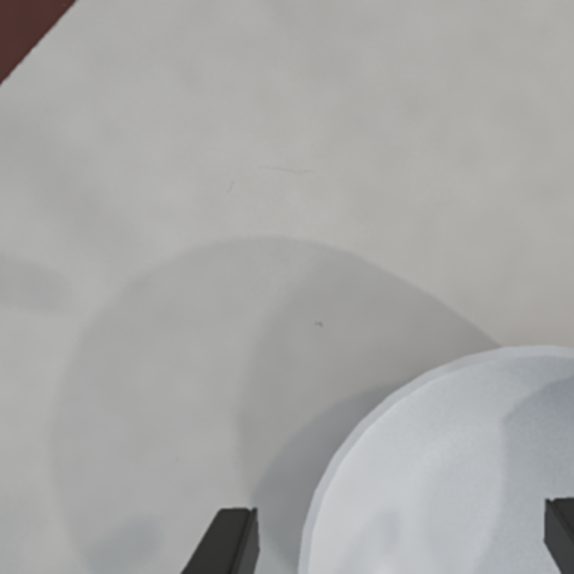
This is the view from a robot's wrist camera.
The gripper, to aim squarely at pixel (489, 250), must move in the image up.
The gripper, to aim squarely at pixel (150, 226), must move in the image up.
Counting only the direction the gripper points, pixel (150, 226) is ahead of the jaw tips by 7.5 centimeters.
